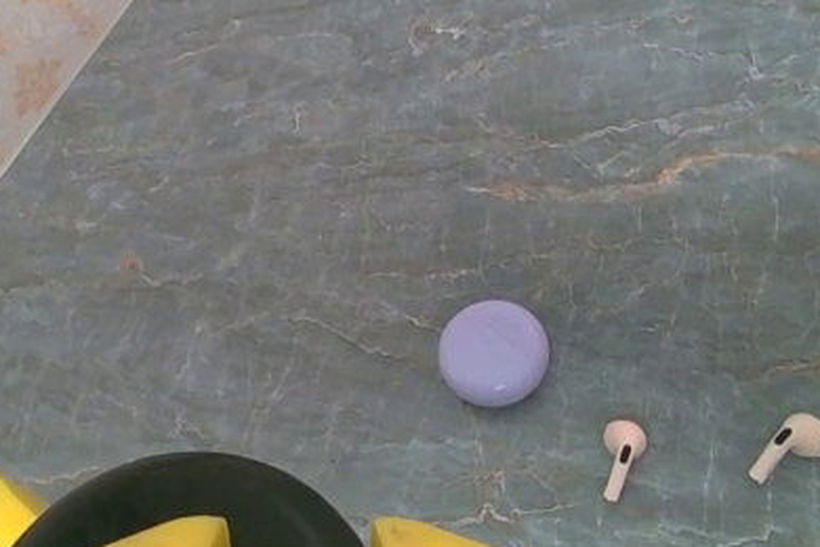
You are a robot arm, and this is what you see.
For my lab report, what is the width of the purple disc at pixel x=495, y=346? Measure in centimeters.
4.8
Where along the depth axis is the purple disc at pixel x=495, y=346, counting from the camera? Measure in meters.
0.366
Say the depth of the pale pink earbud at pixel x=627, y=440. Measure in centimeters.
32.9
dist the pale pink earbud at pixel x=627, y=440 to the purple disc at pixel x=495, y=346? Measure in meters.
0.067
